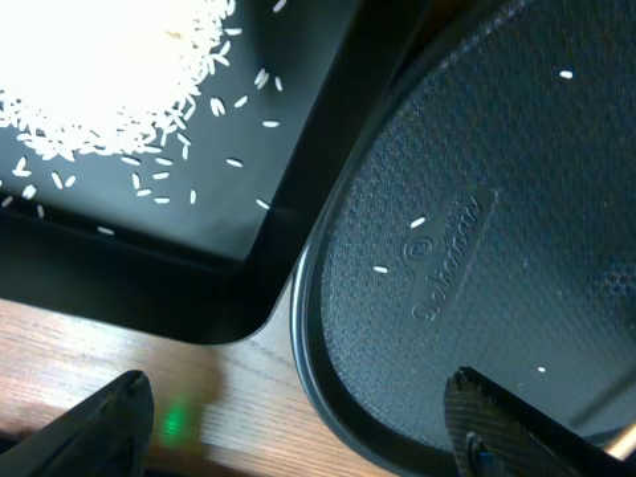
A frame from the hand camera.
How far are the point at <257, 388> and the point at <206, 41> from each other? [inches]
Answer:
~7.7 in
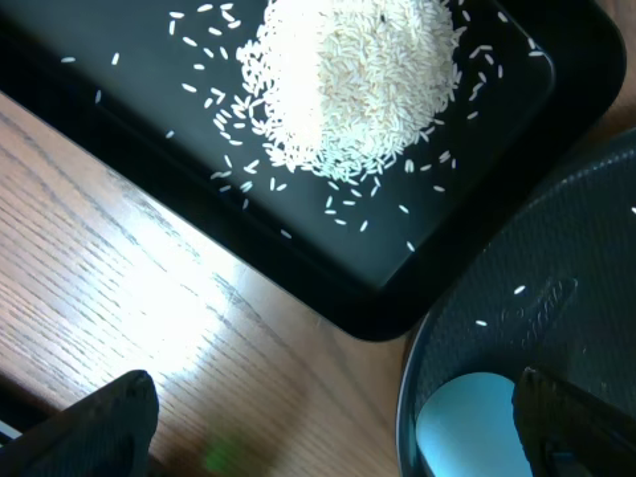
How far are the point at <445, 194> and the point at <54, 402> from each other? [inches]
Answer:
~10.3 in
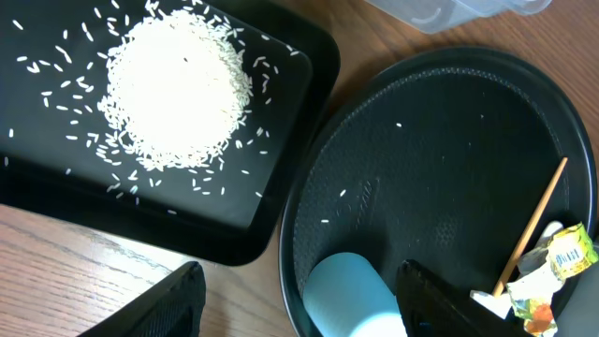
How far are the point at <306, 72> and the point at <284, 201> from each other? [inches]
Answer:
~4.3 in
